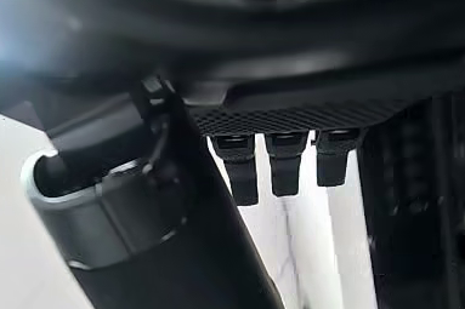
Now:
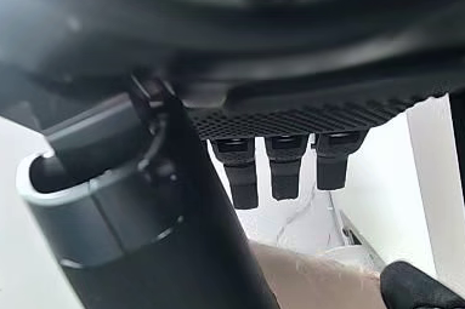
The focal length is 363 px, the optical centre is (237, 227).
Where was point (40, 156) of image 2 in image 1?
on the gripper
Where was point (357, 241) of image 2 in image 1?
out of view
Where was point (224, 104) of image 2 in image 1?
on the gripper
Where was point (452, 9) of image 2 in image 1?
on the gripper
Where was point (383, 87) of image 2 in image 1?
on the gripper
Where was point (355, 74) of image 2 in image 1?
on the gripper
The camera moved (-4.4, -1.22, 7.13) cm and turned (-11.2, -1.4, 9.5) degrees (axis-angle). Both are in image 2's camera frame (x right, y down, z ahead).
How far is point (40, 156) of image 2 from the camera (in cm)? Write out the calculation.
Match in image 1: it moves with the camera, so can't triangulate
Estimated depth ≈ 6.0 cm
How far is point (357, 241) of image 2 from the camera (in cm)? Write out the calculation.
Match in image 1: out of view, so can't triangulate
Estimated depth ≈ 69.7 cm
